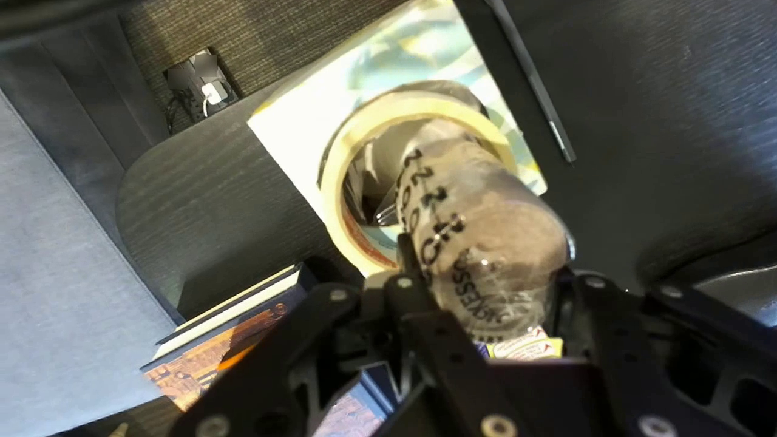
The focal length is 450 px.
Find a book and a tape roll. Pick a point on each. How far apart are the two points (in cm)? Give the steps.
Book: pixel (182, 369), depth ~ 36.5 cm
Tape roll: pixel (395, 108), depth ~ 20.2 cm
Difference in the image plane ~ 24.5 cm
Depth difference = 36.5 - 20.2 = 16.3 cm
Straight-line distance = sqrt(difference in the image plane**2 + depth difference**2) = sqrt(24.5**2 + 16.3**2) = 29.4 cm
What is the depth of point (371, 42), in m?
0.202
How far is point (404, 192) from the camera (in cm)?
18.1
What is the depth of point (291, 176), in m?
0.226
